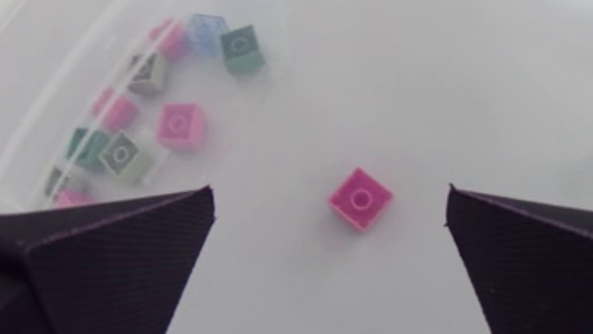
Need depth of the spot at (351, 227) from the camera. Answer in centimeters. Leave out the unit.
25.6
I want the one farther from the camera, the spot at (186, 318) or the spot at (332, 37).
spot at (332, 37)
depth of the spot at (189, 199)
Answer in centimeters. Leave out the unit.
9.6
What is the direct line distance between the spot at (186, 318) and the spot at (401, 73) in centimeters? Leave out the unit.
25.3
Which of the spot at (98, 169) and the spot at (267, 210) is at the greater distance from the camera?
spot at (267, 210)
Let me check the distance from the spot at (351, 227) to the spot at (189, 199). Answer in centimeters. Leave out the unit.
17.7
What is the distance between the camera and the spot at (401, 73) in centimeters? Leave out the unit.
28.6
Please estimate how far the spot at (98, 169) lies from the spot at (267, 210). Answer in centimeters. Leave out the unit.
13.0
